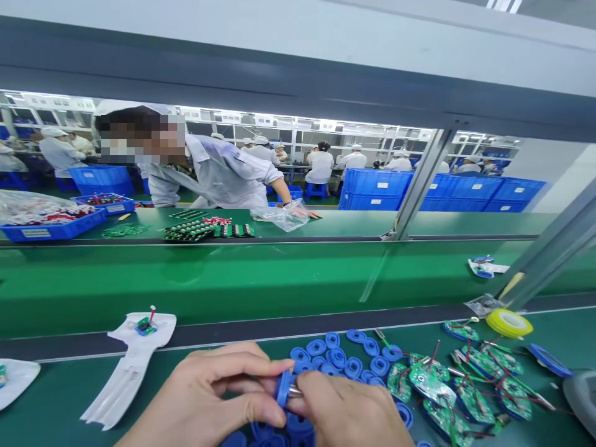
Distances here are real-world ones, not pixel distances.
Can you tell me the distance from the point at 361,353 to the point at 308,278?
68.0 centimetres

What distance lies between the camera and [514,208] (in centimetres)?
257.5

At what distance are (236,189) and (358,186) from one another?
1.29 metres

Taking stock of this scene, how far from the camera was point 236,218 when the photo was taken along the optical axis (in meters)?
0.81

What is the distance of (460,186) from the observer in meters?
2.08

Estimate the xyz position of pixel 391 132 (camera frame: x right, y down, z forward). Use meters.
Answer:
(1.827, -2.343, 3.708)

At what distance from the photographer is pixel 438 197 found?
2073 millimetres

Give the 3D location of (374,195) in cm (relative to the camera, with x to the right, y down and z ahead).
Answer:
(78.2, -37.4, 194.3)

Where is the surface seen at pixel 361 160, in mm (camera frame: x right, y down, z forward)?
(1085, -1408, 3253)

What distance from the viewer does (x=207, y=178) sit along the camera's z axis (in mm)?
907

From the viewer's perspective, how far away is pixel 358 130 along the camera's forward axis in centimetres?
404.5

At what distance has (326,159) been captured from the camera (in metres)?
3.11

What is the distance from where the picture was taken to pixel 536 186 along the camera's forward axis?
231.4cm

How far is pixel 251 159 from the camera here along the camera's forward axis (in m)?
0.85

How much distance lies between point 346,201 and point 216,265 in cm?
156.5

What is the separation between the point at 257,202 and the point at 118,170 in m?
3.37

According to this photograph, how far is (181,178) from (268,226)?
0.54 m
